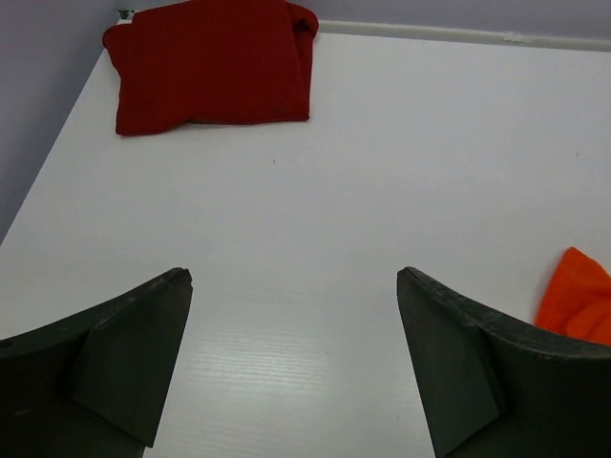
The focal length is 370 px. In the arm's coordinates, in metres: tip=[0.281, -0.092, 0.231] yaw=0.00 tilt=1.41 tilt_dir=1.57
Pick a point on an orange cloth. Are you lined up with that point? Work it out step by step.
Orange cloth: pixel (576, 304)
Where the gripper would land if it went straight down: (300, 372)
Offset right in the image ≈ 0.261 m
Offset up in the image ≈ 0.056 m
Image right, in the arm's axes = (cos(yaw), sin(yaw)) = (cos(0.00), sin(0.00)) = (1.000, 0.000)
Image up, in the arm's axes = (-sin(yaw), cos(yaw)) = (0.000, 1.000)
Move = offset right · image right + offset up · image up = 0.261 · (1.000, 0.000) + 0.056 · (0.000, 1.000) = (0.261, 0.056) m
Target = tip + move = (0.281, -0.092) + (0.261, 0.056) = (0.542, -0.036) m
Distance to move = √(0.261² + 0.056²) = 0.267 m
Lined up (within 0.02 m)? 0.267 ≥ 0.02, so no
